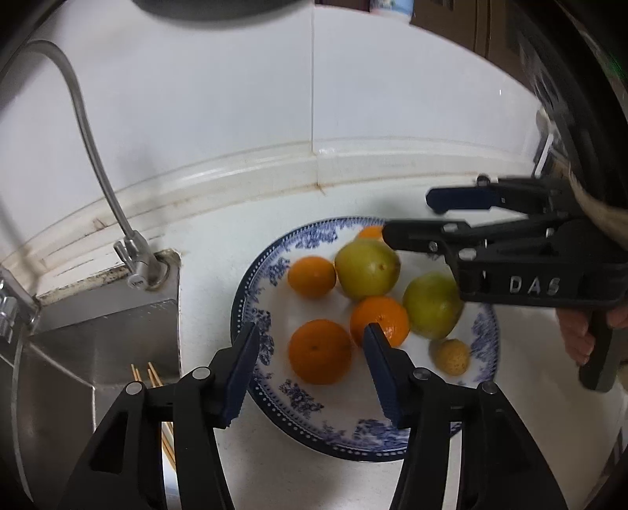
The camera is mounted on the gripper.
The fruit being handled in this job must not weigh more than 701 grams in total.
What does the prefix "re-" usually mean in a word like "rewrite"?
It usually means to do something again.

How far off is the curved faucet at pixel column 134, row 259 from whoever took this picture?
18.9cm

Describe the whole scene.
A plate of orange and green fruit sits on a white counter beside a metal sink. A curved metal pipe rises by the sink, with a white wall behind. Black gripper jaws reach in from the bottom edge, and another black gripping tool held by a hand comes in from the right.

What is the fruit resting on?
A patterned plate

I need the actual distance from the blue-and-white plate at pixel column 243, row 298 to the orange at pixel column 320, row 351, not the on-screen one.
7.7cm

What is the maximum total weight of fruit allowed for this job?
701 grams

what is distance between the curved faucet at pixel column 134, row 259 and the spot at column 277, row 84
23.8cm

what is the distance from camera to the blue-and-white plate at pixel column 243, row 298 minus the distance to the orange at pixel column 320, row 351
4.6cm

